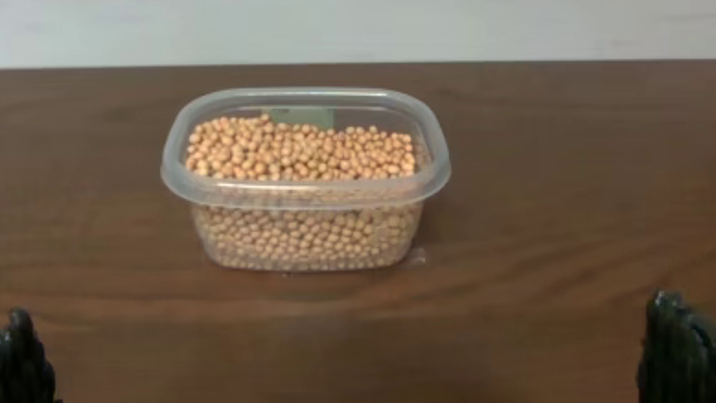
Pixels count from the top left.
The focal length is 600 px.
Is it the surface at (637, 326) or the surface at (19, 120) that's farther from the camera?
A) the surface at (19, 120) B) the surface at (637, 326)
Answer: A)
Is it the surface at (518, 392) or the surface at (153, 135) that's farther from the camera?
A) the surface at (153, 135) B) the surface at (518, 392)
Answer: A)
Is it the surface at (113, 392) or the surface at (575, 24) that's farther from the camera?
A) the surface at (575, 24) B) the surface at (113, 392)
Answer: A)
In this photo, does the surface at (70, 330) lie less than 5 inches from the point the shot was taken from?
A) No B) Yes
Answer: A)
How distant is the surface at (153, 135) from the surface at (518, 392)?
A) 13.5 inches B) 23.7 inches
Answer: A)
